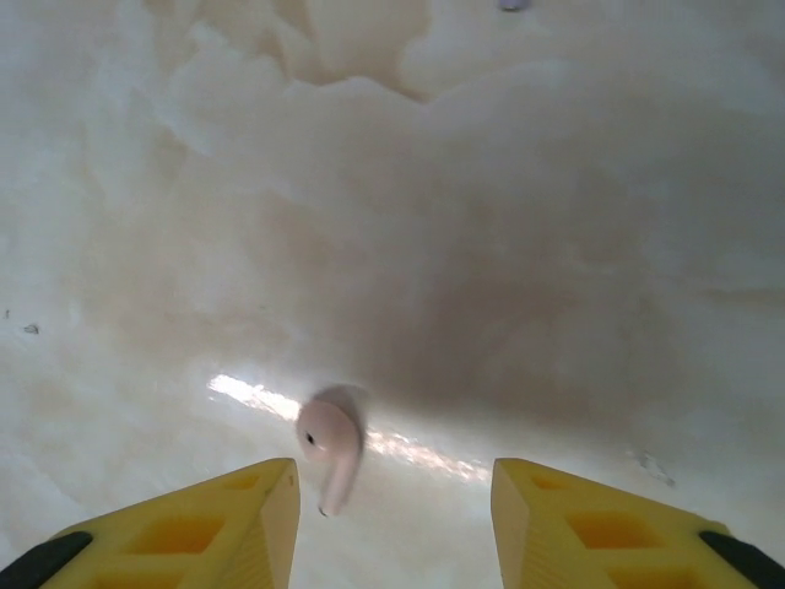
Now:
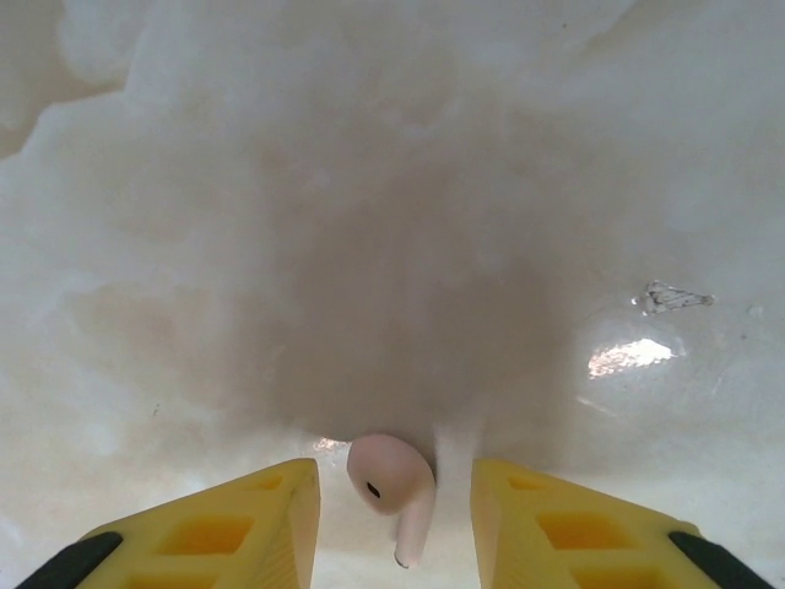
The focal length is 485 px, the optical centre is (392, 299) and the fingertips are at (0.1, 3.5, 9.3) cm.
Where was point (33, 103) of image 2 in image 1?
[354, 67]
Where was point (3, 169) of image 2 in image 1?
[298, 87]
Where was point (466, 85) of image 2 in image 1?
[629, 262]
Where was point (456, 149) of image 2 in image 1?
[595, 292]
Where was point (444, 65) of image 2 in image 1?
[625, 241]
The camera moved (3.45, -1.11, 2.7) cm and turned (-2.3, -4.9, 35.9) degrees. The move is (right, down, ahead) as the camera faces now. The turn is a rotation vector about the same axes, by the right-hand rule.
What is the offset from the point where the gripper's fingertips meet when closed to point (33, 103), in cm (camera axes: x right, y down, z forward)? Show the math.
Match in image 1: (354, 67)
Lens distortion: small
Corrected for the turn = (354, 67) rotated by (2.3, 4.9, -35.9) degrees = (258, 102)
Shift in x = 258 - 33 = 225 px
Pixels from centre = 258 - 392 = -134 px
Depth = (focal length * move right - pixels from centre * move ahead) / shift = (485 * 3.45 - (-134) * 2.7) / 225 = (1673.25 - (-361.8)) / 225 = 2035.05 / 225 = 9.0 cm
Right of the camera = (x - centre x) * depth / focal length = (33 - 392) * 9.0 / 485 = -6.7 cm
Down from the camera = (y - centre y) * depth / focal length = (103 - 299) * 9.0 / 485 = -3.6 cm
Offset = (right, down, depth) - fingertips = (-6.7, -3.6, 9.0) - (0.1, 3.5, 9.3) = (-6.8, -7.1, -0.3) cm
If I closed now, would that point be between the fingertips? no
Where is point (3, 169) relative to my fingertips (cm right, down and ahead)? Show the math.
Match in image 1: (298, 87)
Lens distortion: small
Corrected for the turn = (298, 87) rotated by (2.3, 4.9, -35.9) degrees = (226, 153)
Shift in x = 226 - 3 = 223 px
Pixels from centre = 226 - 392 = -166 px
Depth = (focal length * move right - pixels from centre * move ahead) / shift = (485 * 3.45 - (-166) * 2.7) / 223 = (1673.25 - (-448.2)) / 223 = 2121.45 / 223 = 9.5 cm
Right of the camera ≈ -7.8 cm
Down from the camera ≈ -2.6 cm
Offset = (right, down, depth) - fingertips = (-7.8, -2.6, 9.5) - (0.1, 3.5, 9.3) = (-7.9, -6.1, 0.2) cm
If I closed now, would that point be between the fingertips? no
